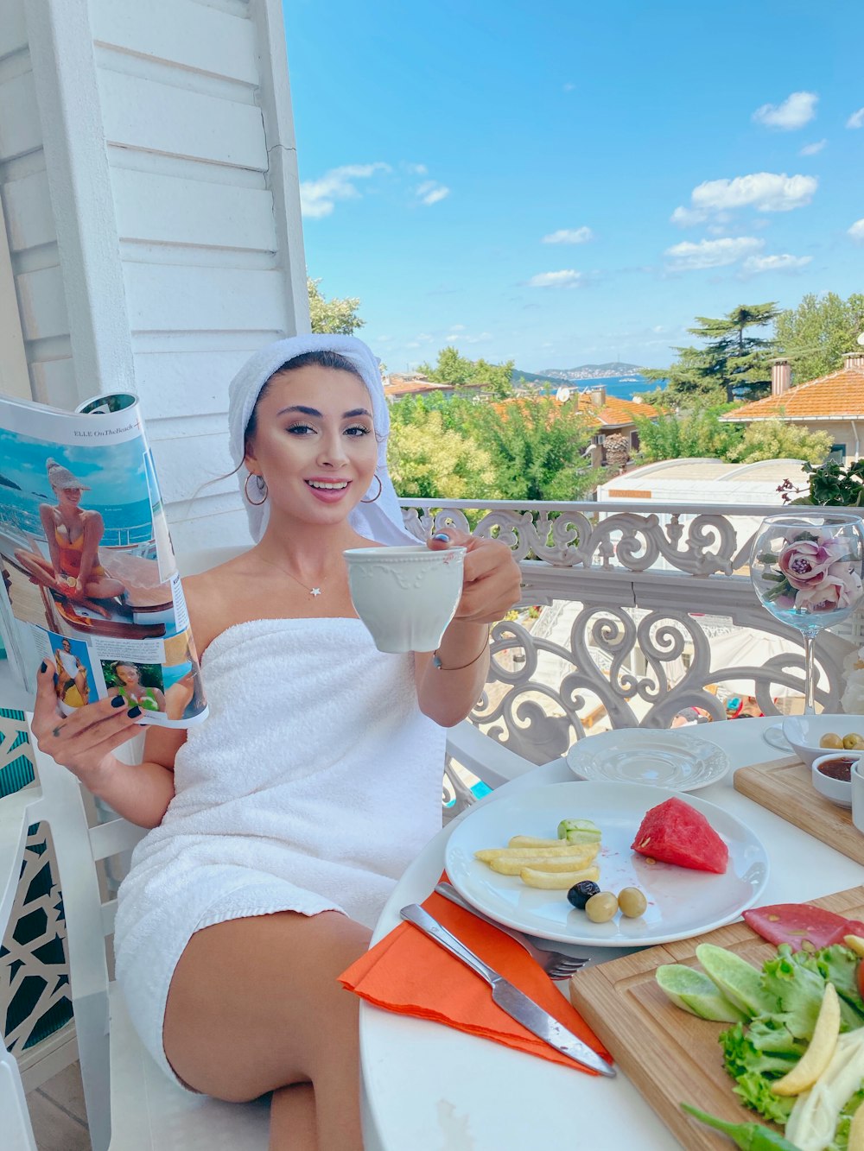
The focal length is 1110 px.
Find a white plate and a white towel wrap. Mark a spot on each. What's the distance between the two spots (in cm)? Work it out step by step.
White plate: pixel (615, 863), depth ≈ 96.3 cm
White towel wrap: pixel (282, 798), depth ≈ 130.3 cm
Difference across the image ≈ 33.6 cm
Depth difference = 130.3 - 96.3 = 34.0 cm
Straight-line distance = √(difference across the image² + depth difference²) = √(33.6² + 34.0²) = 47.8 cm
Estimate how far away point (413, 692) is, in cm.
141.6
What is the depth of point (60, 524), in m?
0.933
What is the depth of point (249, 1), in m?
1.836
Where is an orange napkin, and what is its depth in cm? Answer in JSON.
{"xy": [459, 987], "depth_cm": 81.3}
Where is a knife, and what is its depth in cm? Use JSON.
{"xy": [510, 996], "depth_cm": 80.3}
